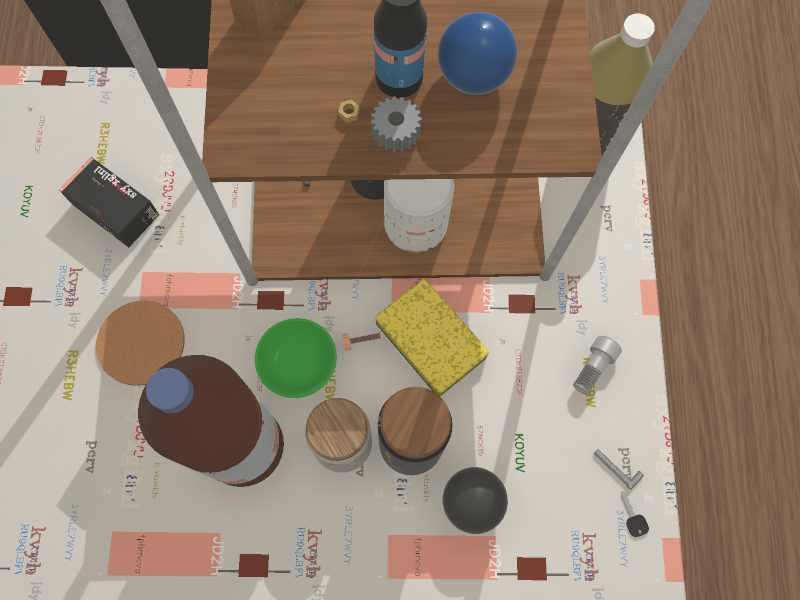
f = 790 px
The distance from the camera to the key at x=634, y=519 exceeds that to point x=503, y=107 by 15 centimetres.
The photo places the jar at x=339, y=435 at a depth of 76 centimetres.
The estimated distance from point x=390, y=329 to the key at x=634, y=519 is 33 centimetres.
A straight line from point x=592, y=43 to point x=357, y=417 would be 149 centimetres long.
